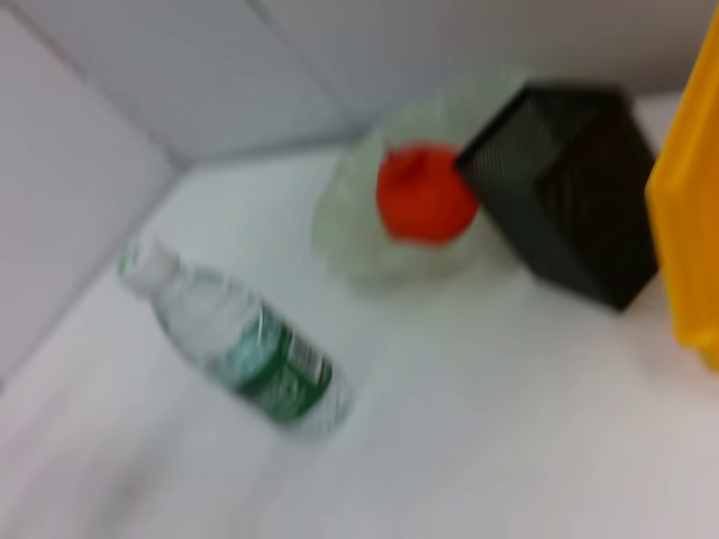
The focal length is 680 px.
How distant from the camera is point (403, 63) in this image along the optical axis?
62.2 cm

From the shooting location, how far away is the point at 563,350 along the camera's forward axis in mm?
388

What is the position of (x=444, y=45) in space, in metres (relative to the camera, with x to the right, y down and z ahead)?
(0.065, -0.191, 0.580)

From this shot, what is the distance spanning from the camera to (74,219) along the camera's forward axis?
3.046 ft

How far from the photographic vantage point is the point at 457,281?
482mm

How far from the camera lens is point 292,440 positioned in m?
0.475

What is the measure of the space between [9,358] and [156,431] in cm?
40.3

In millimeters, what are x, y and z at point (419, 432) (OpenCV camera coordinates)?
(32, 98, 411)

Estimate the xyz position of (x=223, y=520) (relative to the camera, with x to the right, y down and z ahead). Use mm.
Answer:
(-97, 169, 463)

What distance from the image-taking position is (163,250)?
38.6cm

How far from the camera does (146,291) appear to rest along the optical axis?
382 mm

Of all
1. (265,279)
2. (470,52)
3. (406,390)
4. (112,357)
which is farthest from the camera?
(112,357)

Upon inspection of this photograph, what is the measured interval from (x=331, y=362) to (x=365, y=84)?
0.326 metres

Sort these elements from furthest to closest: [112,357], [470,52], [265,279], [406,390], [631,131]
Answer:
[112,357], [265,279], [470,52], [406,390], [631,131]

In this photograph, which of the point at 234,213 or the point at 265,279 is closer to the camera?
the point at 265,279

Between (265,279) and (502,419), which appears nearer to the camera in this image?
(502,419)

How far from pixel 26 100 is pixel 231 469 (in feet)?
2.080

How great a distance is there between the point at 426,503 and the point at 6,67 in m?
0.794

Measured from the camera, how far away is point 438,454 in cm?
39.1

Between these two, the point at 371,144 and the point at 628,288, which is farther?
the point at 371,144

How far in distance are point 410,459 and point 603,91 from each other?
22.9 cm

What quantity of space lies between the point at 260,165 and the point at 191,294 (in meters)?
0.490

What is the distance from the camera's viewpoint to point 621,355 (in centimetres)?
36.3
